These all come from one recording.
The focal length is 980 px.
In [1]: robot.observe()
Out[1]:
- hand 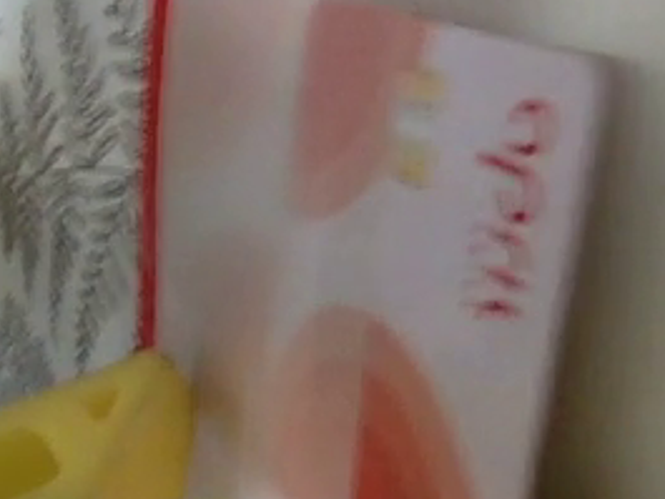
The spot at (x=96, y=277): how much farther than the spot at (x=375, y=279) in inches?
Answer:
3.2
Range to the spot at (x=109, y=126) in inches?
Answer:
7.0
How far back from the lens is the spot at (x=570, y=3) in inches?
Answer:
3.4
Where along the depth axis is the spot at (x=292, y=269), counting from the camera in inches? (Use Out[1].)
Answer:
4.6
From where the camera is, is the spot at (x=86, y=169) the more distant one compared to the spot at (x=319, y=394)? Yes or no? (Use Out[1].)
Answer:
Yes.
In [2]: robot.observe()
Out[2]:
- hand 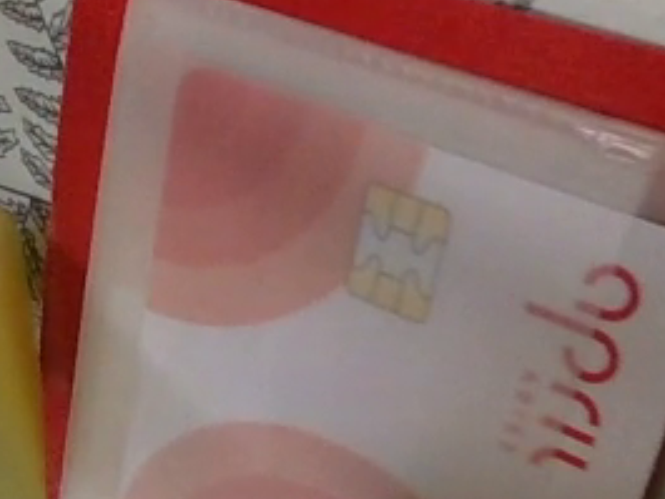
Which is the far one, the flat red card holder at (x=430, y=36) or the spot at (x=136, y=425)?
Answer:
spot at (x=136, y=425)
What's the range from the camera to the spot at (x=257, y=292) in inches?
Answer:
4.0
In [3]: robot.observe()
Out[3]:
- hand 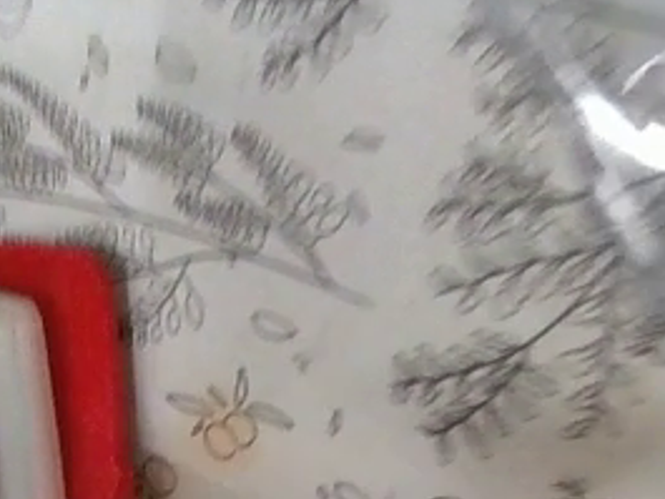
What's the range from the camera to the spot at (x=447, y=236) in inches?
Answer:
4.5
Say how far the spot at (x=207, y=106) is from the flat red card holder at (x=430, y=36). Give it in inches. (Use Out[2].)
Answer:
1.0
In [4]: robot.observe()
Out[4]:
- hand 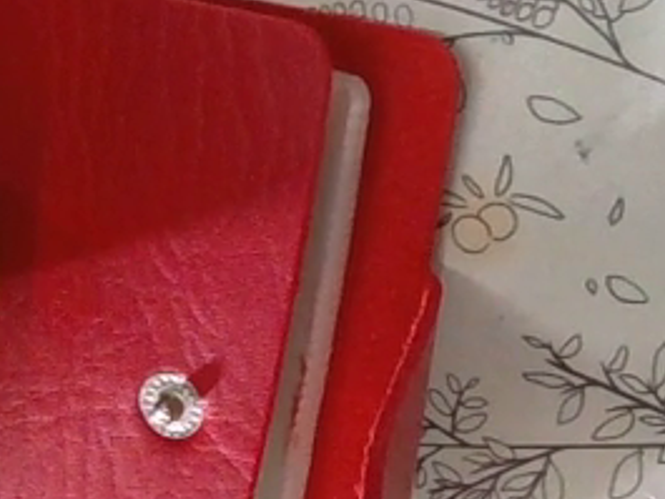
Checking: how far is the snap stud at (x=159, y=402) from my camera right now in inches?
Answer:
5.3
